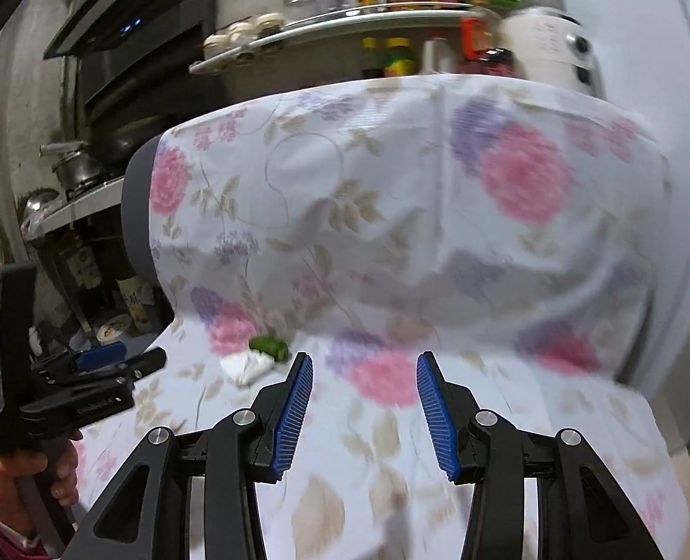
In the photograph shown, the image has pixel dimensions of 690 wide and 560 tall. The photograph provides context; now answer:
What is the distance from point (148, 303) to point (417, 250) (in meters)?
0.952

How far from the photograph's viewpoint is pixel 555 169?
25.3cm

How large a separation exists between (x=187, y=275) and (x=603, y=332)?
0.614 metres

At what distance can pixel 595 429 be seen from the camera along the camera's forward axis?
20.1 cm

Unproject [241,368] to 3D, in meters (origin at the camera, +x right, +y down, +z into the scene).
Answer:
(-0.135, 0.114, 0.360)

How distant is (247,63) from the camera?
69.0cm

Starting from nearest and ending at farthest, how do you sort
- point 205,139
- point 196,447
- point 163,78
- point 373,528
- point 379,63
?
1. point 196,447
2. point 373,528
3. point 205,139
4. point 379,63
5. point 163,78

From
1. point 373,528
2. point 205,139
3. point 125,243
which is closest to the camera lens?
point 373,528

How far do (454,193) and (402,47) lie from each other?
556 mm

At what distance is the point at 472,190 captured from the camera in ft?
0.951

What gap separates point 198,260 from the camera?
0.404 m

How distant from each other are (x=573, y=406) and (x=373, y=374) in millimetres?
251

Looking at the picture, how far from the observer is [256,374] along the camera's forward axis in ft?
1.155

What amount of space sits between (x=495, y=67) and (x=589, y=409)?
0.559 meters

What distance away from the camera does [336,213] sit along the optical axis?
1.073 feet

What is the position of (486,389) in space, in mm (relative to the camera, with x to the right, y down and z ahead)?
(165, 129, 305)

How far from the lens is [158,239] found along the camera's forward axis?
0.422 meters

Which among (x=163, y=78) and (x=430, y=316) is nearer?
(x=430, y=316)

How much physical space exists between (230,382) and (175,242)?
23.1cm

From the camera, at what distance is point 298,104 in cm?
32.1

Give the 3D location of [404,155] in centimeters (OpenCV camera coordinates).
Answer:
(6.3, -13.6, 29.9)

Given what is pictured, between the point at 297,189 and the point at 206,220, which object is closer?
the point at 297,189

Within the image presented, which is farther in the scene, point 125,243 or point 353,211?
point 125,243
